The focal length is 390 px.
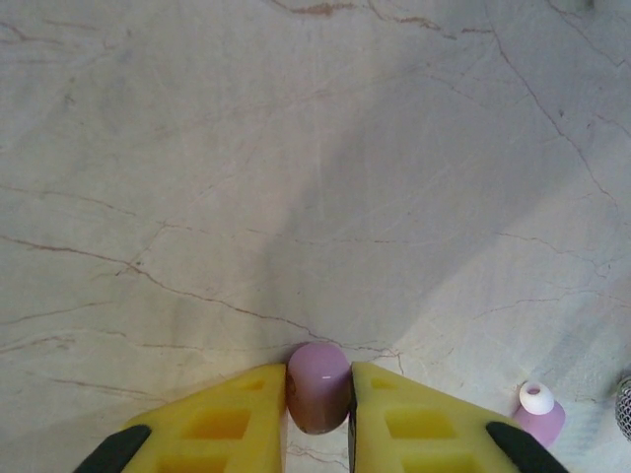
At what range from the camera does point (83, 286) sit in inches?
2.54

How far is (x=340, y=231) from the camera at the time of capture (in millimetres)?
87

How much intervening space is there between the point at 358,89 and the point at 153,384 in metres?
0.072

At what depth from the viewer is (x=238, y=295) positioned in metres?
0.079

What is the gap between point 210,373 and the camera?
8.3 cm

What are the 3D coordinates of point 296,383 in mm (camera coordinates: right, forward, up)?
(-3, 83, -32)

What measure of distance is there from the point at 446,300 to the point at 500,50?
68 mm

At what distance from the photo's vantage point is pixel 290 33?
6.8 centimetres

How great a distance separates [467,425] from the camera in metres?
0.063

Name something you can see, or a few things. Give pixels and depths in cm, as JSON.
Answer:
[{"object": "table", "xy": [296, 149], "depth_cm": 7.5}, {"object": "purple earbud", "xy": [317, 389], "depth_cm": 8.2}]

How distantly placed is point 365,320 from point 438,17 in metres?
0.072

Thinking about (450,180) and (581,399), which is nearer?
(450,180)

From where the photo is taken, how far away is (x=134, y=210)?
0.212 feet

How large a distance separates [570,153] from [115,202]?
5.11 inches

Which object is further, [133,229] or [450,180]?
[450,180]

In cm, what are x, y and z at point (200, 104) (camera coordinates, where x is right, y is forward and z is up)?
(-1.8, 6.4, 2.2)

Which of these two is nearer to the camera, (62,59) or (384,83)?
(62,59)

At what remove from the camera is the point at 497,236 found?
116 mm
